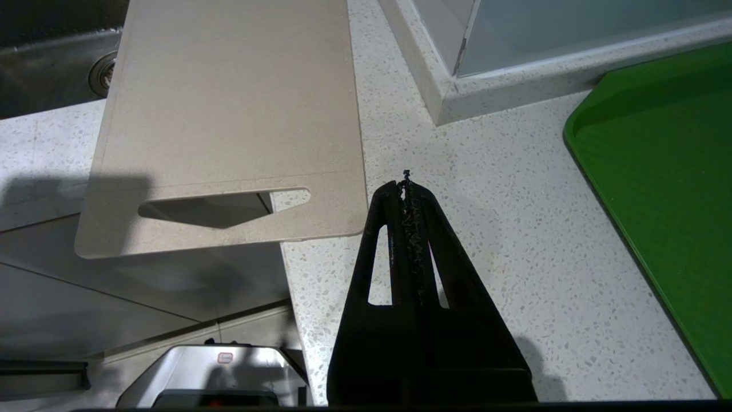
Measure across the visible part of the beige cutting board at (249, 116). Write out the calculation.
True size ~ 24.0 cm
Opposite edges: (100, 130), (356, 107)
Size in pixels = sqrt((356 - 100)**2 + (130 - 107)**2) = 257 px
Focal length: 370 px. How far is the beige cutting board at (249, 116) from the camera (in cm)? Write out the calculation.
Depth = focal length * true size / size in pixels = 370 * 24.0 / 257 = 34.6 cm
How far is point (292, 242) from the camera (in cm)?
31.4
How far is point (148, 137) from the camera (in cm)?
33.9
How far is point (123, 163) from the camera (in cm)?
32.8
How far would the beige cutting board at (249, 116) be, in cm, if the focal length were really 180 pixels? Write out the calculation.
Depth = focal length * true size / size in pixels = 180 * 24.0 / 257 = 16.8 cm
